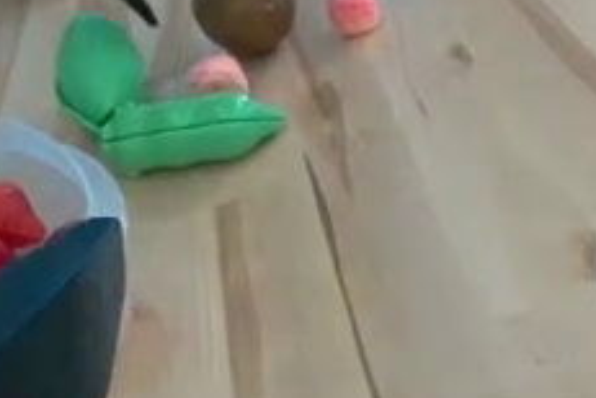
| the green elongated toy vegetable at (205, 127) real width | 29 mm. |
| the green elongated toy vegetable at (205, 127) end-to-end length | 88 mm. |
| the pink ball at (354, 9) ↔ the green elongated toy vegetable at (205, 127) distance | 104 mm. |
